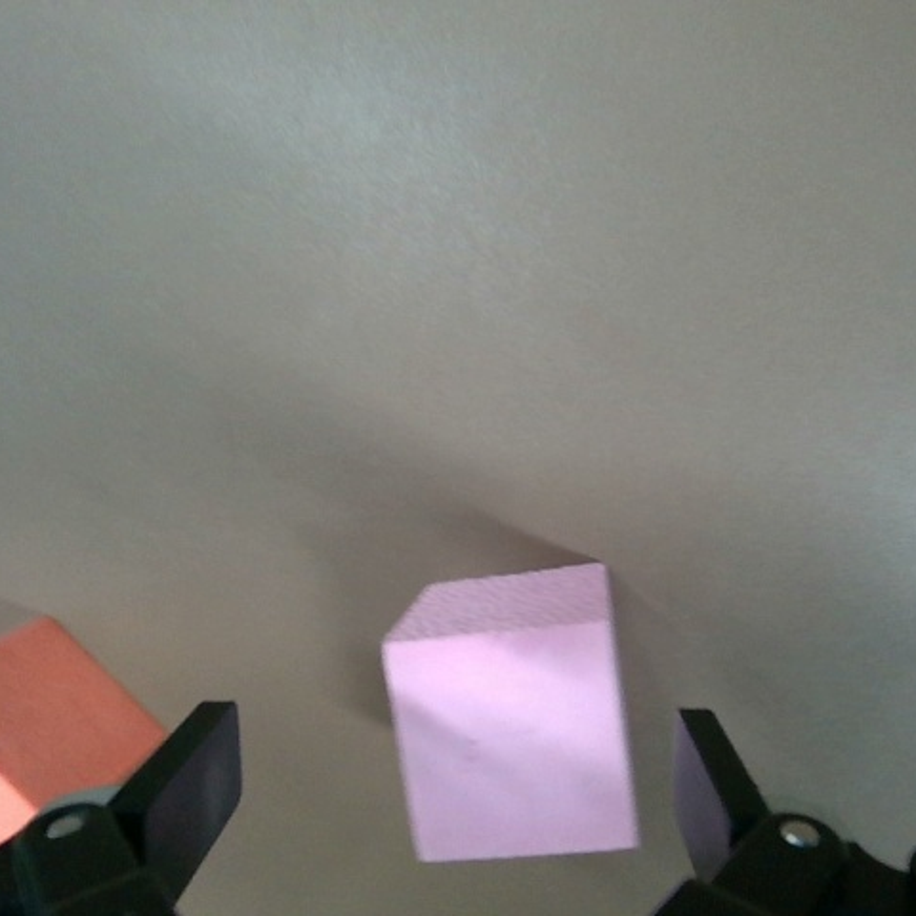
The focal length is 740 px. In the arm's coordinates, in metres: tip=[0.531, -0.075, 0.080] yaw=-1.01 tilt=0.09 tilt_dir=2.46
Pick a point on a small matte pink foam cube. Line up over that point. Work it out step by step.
Small matte pink foam cube: pixel (500, 666)
Going straight down, the gripper lands at: (473, 693)
Gap right in the image ~ 0.008 m
Gap up in the image ~ 0.007 m
Image right, in the arm's axes = (cos(yaw), sin(yaw)) = (cos(-1.01), sin(-1.01)) = (0.532, -0.847)
Image up, in the arm's axes = (-sin(yaw), cos(yaw)) = (0.847, 0.532)
Move = gap right * image right + gap up * image up = 0.008 * (0.532, -0.847) + 0.007 * (0.847, 0.532) = (0.010, -0.003) m
Target = tip + move = (0.531, -0.075) + (0.010, -0.003) = (0.541, -0.078) m
Length of the move = sqrt(0.010**2 + (-0.003)**2) = 0.010 m
Lined up before the move (within 0.02 m)? 0.010 < 0.02, so yes
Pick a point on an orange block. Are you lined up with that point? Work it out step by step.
Orange block: pixel (16, 726)
Going straight down, the gripper lands at: (473, 693)
Gap right in the image ~ -0.147 m
Gap up in the image ~ -0.024 m
Image right, in the arm's axes = (cos(yaw), sin(yaw)) = (cos(-1.01), sin(-1.01)) = (0.532, -0.847)
Image up, in the arm's axes = (-sin(yaw), cos(yaw)) = (0.847, 0.532)
Move = gap right * image right + gap up * image up = -0.147 * (0.532, -0.847) + (-0.024) * (0.847, 0.532) = (-0.099, 0.112) m
Target = tip + move = (0.531, -0.075) + (-0.099, 0.112) = (0.432, 0.037) m
Length of the move = sqrt((-0.099)**2 + 0.112**2) = 0.149 m
Lined up (within 0.02 m)? 0.149 >= 0.02, so no
